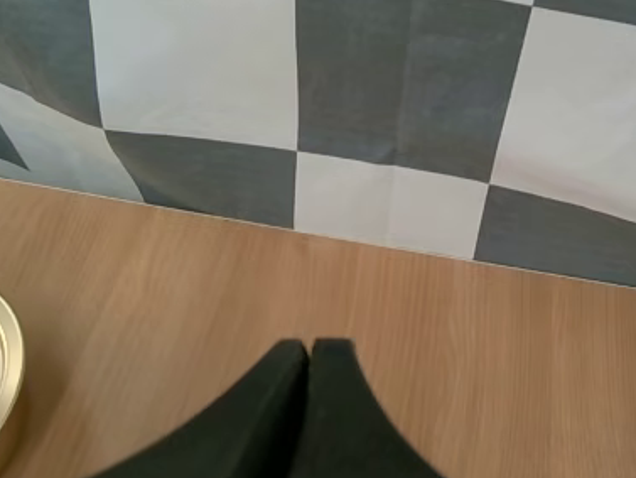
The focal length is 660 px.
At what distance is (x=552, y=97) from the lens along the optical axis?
427 millimetres

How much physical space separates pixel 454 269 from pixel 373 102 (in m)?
0.16

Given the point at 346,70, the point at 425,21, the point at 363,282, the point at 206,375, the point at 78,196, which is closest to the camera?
the point at 425,21

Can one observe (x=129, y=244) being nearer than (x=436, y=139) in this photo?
No

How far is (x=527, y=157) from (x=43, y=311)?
15.46 inches

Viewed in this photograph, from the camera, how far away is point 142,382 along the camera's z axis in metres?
0.50

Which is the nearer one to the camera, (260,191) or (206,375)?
(206,375)

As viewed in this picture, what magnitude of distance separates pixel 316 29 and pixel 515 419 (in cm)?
31.5

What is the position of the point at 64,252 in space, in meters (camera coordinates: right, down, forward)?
(-0.209, 0.010, 0.571)

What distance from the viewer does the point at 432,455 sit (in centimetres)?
46.4

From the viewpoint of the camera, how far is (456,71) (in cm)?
43.9

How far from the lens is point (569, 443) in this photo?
465mm

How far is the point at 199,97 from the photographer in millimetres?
516

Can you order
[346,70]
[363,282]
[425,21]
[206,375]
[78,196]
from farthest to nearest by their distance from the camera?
[78,196] → [363,282] → [206,375] → [346,70] → [425,21]

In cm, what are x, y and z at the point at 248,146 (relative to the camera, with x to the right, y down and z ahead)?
(-5.5, -7.6, 53.8)

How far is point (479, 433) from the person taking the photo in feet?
1.55

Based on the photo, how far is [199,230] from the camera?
582 mm

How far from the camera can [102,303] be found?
54.3 cm

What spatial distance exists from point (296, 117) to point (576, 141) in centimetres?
21.2

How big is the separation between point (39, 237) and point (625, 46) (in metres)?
0.48

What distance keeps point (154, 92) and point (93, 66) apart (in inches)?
1.94

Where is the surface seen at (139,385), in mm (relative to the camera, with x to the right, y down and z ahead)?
(-129, 106, 502)
